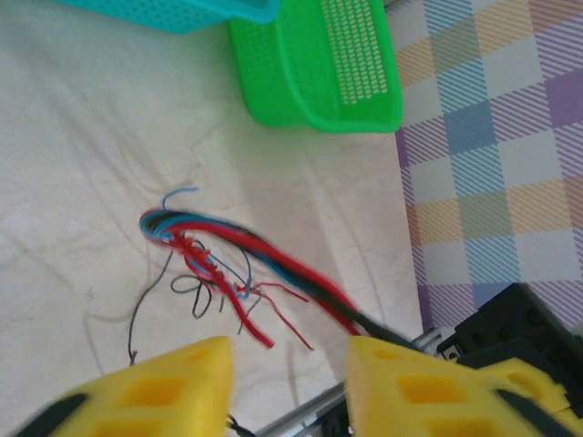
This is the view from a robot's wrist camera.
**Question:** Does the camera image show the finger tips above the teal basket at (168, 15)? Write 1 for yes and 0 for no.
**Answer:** 0.

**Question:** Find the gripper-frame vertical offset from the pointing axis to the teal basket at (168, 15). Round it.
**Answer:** 10cm up.

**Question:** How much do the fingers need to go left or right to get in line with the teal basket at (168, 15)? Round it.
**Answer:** 10cm left.

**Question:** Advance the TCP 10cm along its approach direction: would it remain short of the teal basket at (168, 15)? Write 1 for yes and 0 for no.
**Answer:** 1

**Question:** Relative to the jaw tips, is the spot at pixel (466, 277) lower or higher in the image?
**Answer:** Higher.

